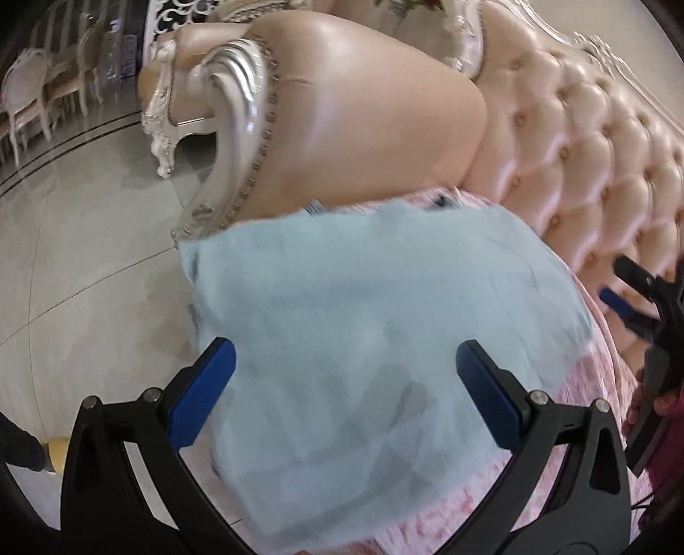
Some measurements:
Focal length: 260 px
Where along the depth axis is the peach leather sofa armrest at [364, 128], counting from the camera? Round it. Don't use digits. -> Twenty-eight centimetres.
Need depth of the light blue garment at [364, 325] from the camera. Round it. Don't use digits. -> Sixteen centimetres.
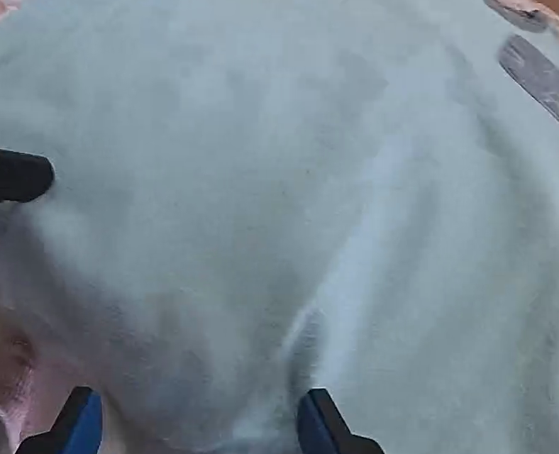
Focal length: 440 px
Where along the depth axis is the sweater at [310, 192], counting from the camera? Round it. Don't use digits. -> Fifteen centimetres.
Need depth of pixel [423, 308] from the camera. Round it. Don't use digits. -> Fourteen centimetres.
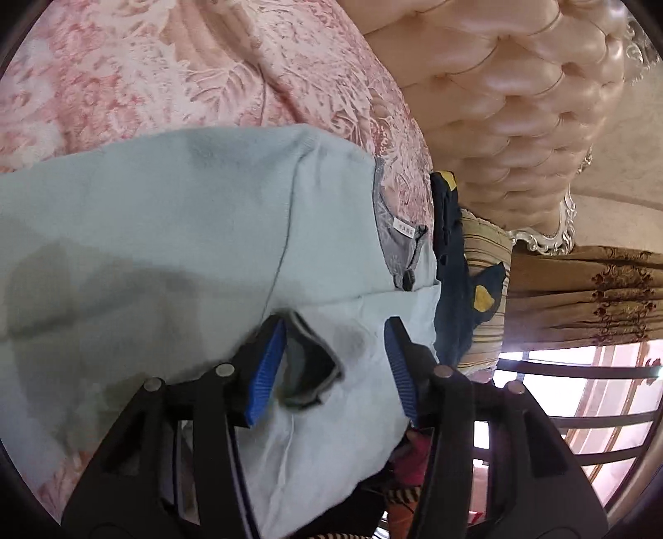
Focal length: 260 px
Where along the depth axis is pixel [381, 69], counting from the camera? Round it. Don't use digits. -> Twenty-nine centimetres.
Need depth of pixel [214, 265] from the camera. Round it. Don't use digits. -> Ten centimetres.
